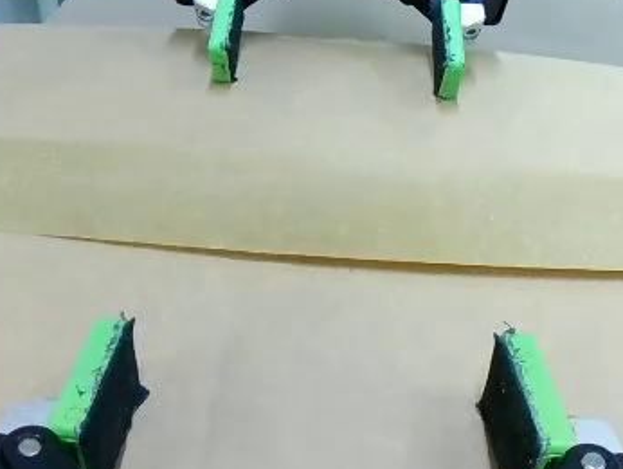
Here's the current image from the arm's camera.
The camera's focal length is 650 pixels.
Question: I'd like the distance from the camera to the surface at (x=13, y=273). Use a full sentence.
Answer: The camera is separated from the surface at (x=13, y=273) by 0.17 m.

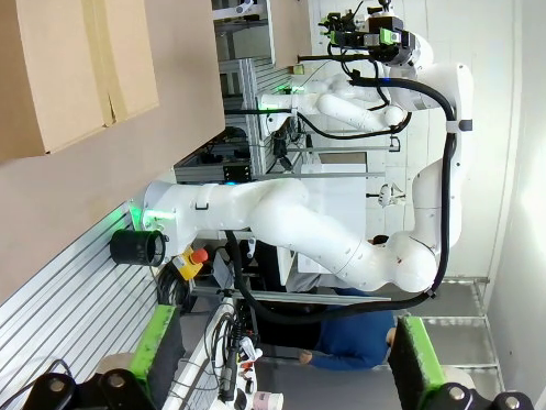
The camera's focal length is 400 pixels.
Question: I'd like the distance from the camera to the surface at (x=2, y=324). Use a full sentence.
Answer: The camera is separated from the surface at (x=2, y=324) by 0.52 m.

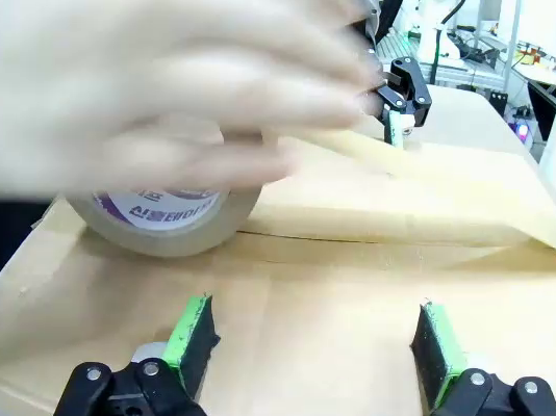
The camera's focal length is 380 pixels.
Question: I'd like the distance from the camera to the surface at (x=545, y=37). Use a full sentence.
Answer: The camera is separated from the surface at (x=545, y=37) by 1.43 m.

